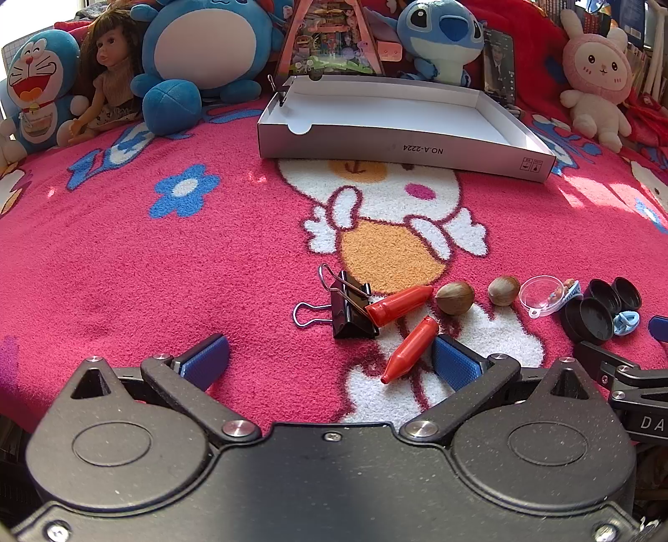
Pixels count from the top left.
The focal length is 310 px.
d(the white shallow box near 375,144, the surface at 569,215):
20.3 centimetres.
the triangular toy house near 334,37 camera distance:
38.2 centimetres.
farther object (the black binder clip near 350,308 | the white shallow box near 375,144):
The white shallow box.
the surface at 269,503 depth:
3.9 centimetres.
